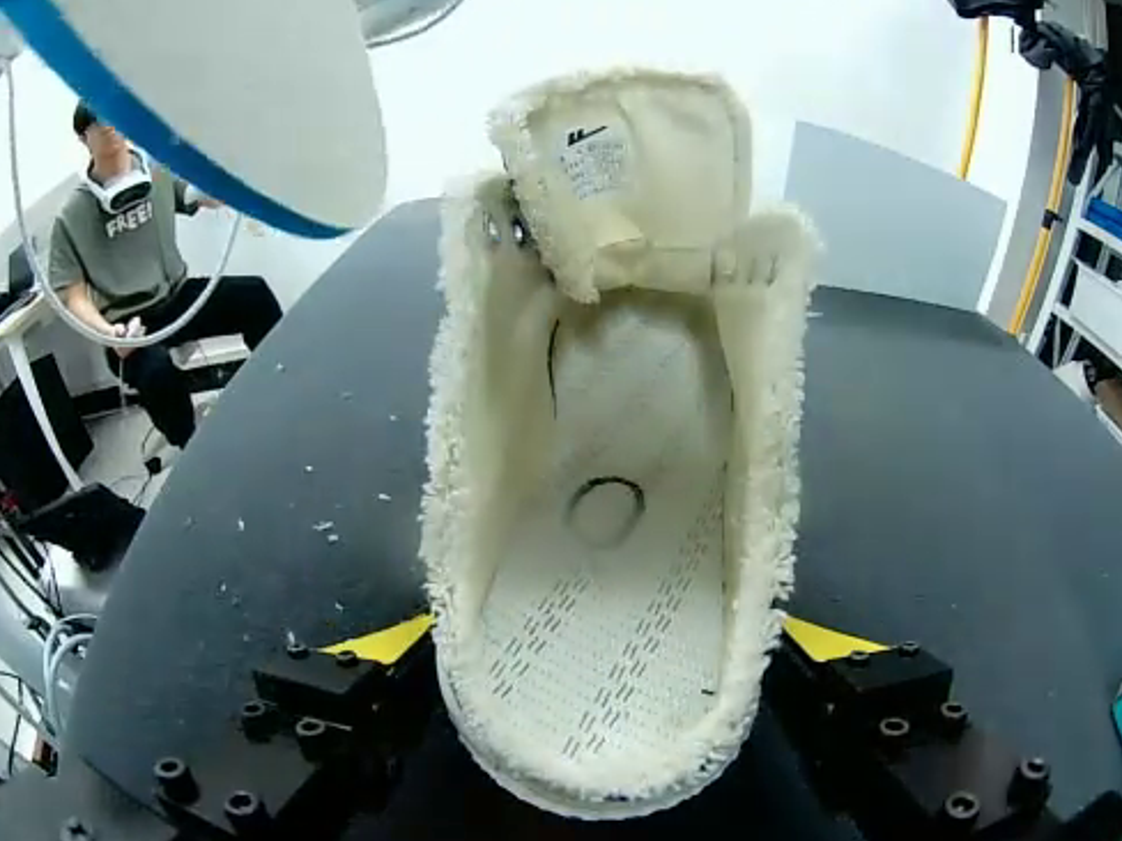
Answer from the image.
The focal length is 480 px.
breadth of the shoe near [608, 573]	0.075 m.
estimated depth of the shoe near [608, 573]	0.128 m.
